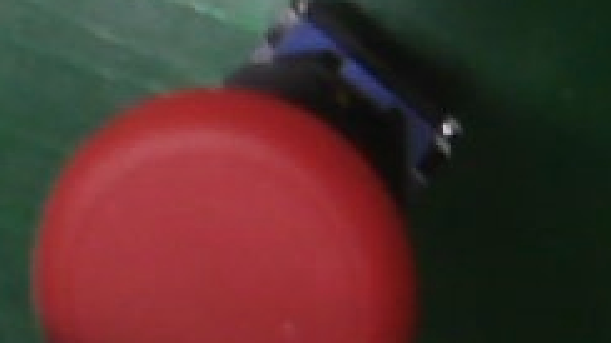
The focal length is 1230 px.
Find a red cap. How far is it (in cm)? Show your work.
Position in the image: (221, 249)
Opposite edges: (36, 287), (414, 287)
Apparent size = 414 - 36 = 378 px
Real size ~ 3.6 cm
Depth = focal length * real size / apparent size = 1230 * 3.6 / 378 = 11.7 cm
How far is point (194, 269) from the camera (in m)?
0.112
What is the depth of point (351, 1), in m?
0.189
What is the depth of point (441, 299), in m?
0.192
